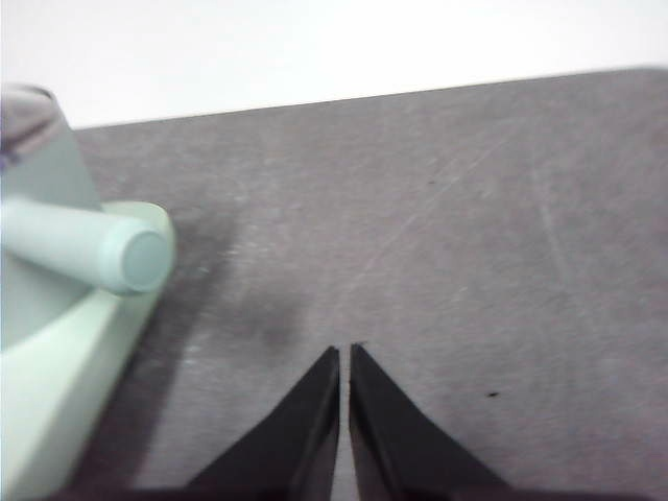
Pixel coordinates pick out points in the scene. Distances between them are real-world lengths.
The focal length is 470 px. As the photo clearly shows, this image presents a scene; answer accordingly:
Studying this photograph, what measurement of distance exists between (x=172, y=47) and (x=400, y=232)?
46.6cm

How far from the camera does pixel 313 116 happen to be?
641 millimetres

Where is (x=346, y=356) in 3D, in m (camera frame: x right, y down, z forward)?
(0.002, 0.063, 0.277)

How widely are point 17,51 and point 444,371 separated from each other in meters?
0.73

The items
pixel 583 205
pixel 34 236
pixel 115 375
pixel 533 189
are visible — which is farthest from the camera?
pixel 533 189

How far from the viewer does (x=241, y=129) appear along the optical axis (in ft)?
2.05

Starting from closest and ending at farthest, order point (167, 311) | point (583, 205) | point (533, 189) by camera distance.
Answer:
point (167, 311) → point (583, 205) → point (533, 189)

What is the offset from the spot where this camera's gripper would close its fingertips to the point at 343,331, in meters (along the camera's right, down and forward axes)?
(0.000, 0.022, 0.171)

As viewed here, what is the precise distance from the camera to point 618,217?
0.36 m

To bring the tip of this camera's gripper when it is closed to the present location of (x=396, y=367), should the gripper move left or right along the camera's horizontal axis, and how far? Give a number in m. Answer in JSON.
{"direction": "right", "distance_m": 0.029}

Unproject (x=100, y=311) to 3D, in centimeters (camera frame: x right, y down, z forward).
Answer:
(-12.8, 3.3, 25.0)

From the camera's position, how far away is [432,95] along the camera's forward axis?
2.131 feet

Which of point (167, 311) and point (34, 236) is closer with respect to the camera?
point (34, 236)

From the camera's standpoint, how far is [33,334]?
238 millimetres

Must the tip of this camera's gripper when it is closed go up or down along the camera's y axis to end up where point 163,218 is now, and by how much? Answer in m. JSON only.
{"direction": "up", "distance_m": 0.051}

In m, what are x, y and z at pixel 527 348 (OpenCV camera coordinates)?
(0.104, 0.056, 0.266)

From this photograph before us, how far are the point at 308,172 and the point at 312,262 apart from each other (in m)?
0.16

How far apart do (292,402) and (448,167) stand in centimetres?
40.5

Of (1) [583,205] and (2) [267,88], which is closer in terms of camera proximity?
(1) [583,205]

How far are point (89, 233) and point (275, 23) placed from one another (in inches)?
20.59

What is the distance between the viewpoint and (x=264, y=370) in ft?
0.90

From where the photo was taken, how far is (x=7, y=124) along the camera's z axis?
0.718ft

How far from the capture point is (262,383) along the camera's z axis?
0.27 m

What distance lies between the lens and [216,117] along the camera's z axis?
26.82 inches

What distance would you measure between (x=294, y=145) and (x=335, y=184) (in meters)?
0.12

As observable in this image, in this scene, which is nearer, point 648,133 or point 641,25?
point 648,133

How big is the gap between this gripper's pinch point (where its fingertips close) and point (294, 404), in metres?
0.04
